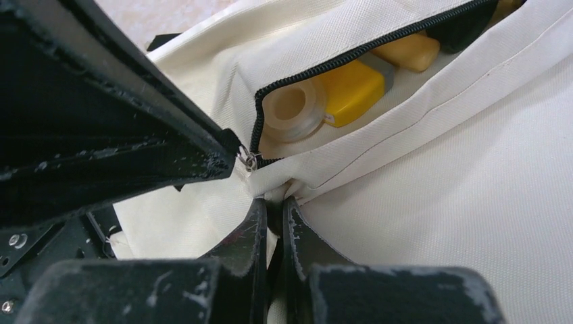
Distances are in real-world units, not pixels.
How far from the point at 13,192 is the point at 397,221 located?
0.158 m

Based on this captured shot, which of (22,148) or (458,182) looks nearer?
(22,148)

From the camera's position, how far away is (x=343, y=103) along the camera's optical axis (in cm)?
16.4

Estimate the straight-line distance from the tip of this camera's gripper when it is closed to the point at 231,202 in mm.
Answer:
41

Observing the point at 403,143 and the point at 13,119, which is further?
the point at 403,143

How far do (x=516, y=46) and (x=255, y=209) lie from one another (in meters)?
0.154

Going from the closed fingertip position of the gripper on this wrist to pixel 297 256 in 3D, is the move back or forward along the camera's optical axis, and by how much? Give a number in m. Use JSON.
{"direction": "back", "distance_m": 0.071}

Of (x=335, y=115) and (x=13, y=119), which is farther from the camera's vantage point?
(x=335, y=115)

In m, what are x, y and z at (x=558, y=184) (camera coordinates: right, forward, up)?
(0.134, 0.142, -0.010)

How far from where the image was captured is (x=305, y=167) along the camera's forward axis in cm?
13.2

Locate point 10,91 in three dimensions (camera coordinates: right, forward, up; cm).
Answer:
(-7.0, 7.3, 1.8)

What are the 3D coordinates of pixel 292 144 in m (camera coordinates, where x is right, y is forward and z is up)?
(0.004, 0.177, 0.012)

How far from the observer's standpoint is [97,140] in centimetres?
9.2

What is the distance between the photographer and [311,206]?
168mm

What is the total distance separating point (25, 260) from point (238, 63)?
0.875ft

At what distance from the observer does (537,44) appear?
150mm

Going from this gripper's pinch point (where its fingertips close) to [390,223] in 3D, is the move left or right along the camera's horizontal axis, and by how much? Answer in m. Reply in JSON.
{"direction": "right", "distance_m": 0.059}

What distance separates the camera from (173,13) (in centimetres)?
36.8

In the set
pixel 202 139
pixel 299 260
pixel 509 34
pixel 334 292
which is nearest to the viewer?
pixel 334 292

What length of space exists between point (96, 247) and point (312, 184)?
0.209 metres

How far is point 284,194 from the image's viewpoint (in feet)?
0.471

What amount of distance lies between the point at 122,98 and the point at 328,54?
3.42 inches

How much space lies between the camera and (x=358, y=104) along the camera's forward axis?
166 mm

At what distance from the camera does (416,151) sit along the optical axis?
163mm

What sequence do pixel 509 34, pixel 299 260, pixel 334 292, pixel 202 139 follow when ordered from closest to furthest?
pixel 334 292 → pixel 299 260 → pixel 202 139 → pixel 509 34

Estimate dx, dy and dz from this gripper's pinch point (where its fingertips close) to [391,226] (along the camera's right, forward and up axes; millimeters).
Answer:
(60, 7, -13)
